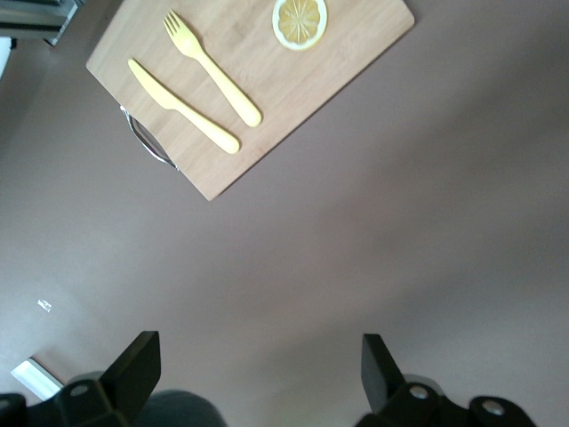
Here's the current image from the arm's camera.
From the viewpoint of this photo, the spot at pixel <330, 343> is 56.1 centimetres away.
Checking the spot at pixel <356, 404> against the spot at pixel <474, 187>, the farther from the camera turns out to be the spot at pixel <356, 404>.
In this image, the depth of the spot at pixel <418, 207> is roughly 42.9 centimetres.
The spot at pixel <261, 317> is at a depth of 57.4 centimetres.
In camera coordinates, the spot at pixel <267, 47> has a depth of 38.2 centimetres.
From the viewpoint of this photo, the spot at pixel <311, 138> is 42.5 centimetres away.
